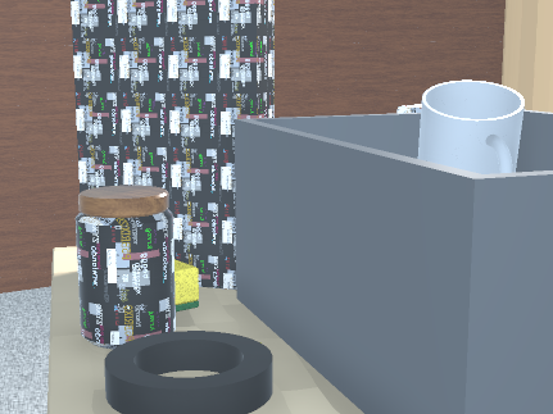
<question>Say the depth of the jar located at [125, 264]. Use a full sentence.</question>
<answer>The estimated depth of the jar located at [125, 264] from the camera is 0.669 meters.</answer>
<question>Say the depth of the mug located at [471, 136]. Use a full sentence.</question>
<answer>The estimated depth of the mug located at [471, 136] from the camera is 0.714 meters.</answer>
<question>Say the depth of the box located at [173, 104]. Use a full sentence.</question>
<answer>The estimated depth of the box located at [173, 104] from the camera is 0.845 meters.</answer>
